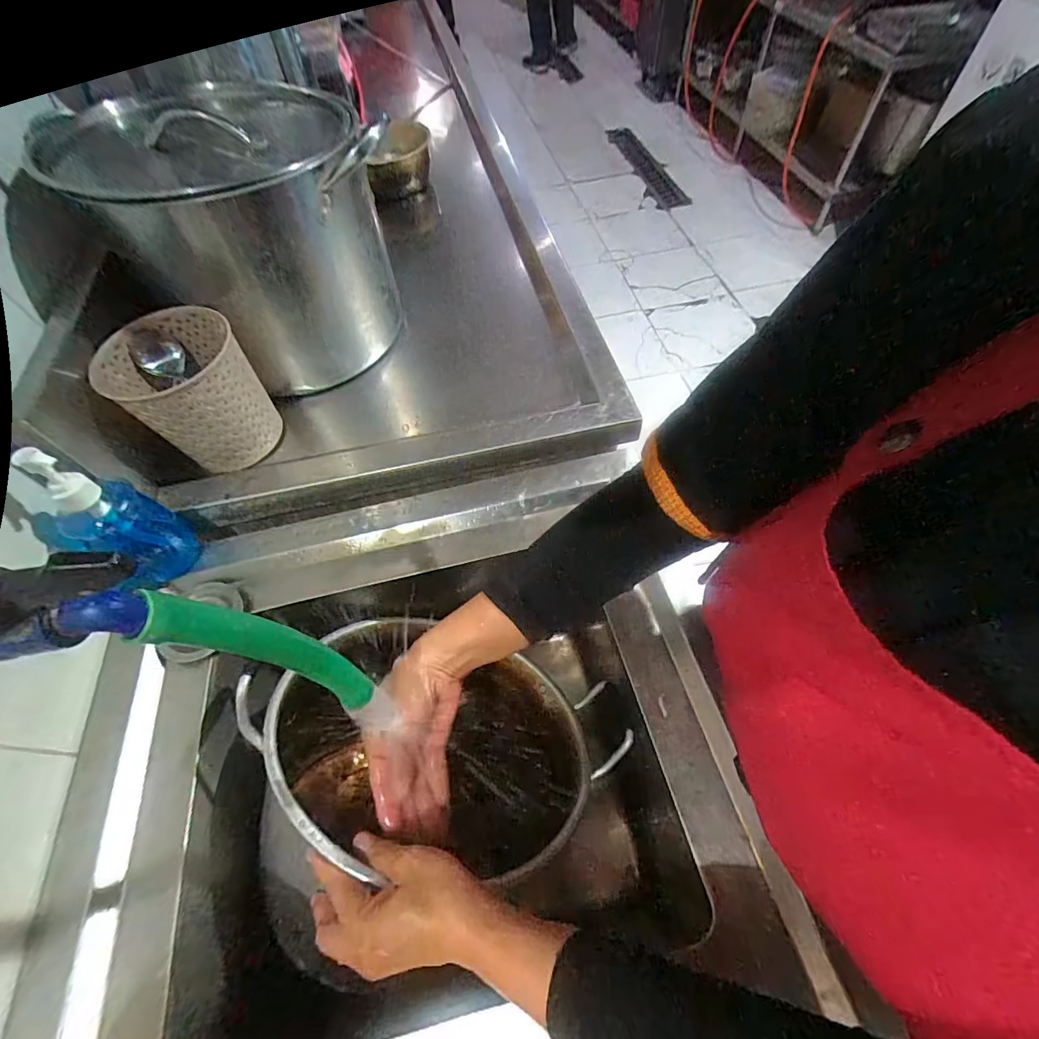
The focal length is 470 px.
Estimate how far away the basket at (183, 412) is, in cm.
53.8
